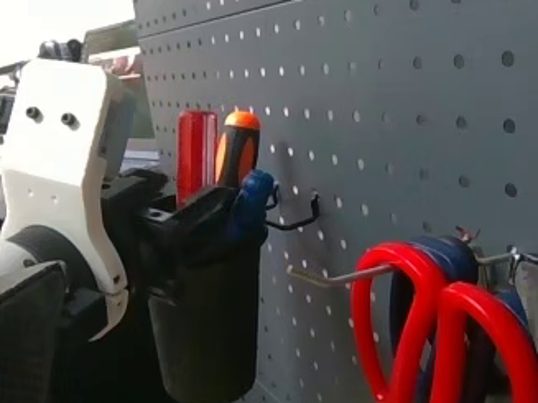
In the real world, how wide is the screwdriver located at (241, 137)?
22 mm

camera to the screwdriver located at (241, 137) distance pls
347 mm

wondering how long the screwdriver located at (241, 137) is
41 mm

